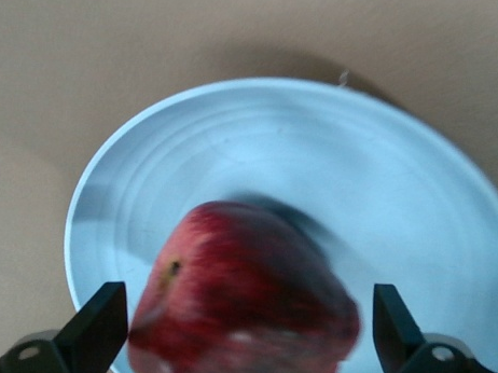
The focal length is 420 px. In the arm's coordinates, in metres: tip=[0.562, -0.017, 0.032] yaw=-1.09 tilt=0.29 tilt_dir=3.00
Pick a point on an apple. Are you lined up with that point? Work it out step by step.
Apple: at (245, 318)
Spot straight below the gripper: (249, 308)
Error right in the picture ≈ 0.005 m
Error up in the picture ≈ 0.016 m, after correcting for the viewing angle (in raw pixels, the point is below the landing spot)
Picture right, in the arm's axes = (cos(yaw), sin(yaw)) = (cos(-1.09), sin(-1.09)) = (0.462, -0.887)
Picture up, in the arm's axes = (-sin(yaw), cos(yaw)) = (0.887, 0.462)
Move = error right × picture right + error up × picture up = 0.005 × (0.462, -0.887) + 0.016 × (0.887, 0.462) = (0.017, 0.003) m
Goal = tip + move = (0.562, -0.017) + (0.017, 0.003) = (0.579, -0.014) m
Distance to move = √(0.017² + 0.003²) = 0.017 m
Lined up (within 0.02 m)? 0.017 < 0.02, so yes
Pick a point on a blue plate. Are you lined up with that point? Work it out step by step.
Blue plate: at (400, 210)
Spot straight below the gripper: (249, 308)
Error right in the picture ≈ 0.059 m
Error up in the picture ≈ 0.030 m
Picture right, in the arm's axes = (cos(yaw), sin(yaw)) = (cos(-1.09), sin(-1.09)) = (0.462, -0.887)
Picture up, in the arm's axes = (-sin(yaw), cos(yaw)) = (0.887, 0.462)
Move = error right × picture right + error up × picture up = 0.059 × (0.462, -0.887) + 0.030 × (0.887, 0.462) = (0.054, -0.038) m
Goal = tip + move = (0.562, -0.017) + (0.054, -0.038) = (0.616, -0.055) m
Distance to move = √(0.054² + (-0.038)²) = 0.066 m
Lined up (within 0.02 m)? 0.066 ≥ 0.02, so no
